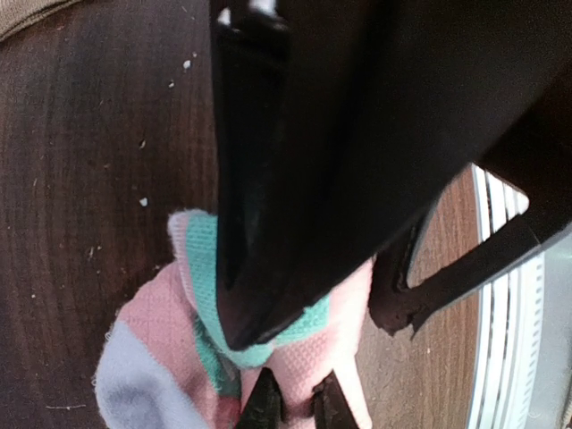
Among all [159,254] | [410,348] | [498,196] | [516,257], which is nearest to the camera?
[516,257]

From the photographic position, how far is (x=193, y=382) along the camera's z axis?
82 mm

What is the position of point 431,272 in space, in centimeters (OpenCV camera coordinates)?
(7.8, 2.8, 15.8)

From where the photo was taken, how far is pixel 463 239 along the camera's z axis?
0.174m

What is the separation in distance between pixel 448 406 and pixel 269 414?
0.555ft

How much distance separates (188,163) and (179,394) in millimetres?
82

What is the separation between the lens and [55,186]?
87mm

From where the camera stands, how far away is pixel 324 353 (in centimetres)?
7.4

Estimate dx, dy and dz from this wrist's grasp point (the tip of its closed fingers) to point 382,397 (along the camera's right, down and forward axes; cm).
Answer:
(4.7, 4.1, 4.7)

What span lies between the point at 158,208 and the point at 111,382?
0.064 m

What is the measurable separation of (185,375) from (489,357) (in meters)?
0.220

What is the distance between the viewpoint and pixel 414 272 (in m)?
0.153

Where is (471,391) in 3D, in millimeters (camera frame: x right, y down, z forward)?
(133, 125, 174)

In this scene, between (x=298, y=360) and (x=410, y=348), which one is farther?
(x=410, y=348)

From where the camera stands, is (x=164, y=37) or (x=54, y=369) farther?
(x=164, y=37)

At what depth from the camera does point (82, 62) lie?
0.301 ft

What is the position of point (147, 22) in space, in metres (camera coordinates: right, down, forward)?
(-0.066, -0.090, 0.103)

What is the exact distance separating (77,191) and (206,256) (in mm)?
61

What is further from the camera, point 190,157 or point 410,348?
point 410,348

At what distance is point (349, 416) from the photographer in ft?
0.206

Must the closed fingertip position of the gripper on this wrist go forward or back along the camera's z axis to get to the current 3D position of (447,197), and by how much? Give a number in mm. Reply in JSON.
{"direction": "forward", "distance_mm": 77}

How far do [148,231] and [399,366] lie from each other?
0.141m

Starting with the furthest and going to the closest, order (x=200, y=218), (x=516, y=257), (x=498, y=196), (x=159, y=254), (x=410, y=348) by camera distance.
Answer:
(x=498, y=196) → (x=410, y=348) → (x=159, y=254) → (x=200, y=218) → (x=516, y=257)

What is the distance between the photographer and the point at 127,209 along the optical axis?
0.324 ft

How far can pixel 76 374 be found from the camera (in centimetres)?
8.4

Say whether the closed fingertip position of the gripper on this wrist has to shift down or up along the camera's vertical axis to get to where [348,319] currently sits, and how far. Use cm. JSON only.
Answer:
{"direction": "up", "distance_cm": 2.7}

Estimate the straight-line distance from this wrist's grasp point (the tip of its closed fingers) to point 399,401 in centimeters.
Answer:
9.3
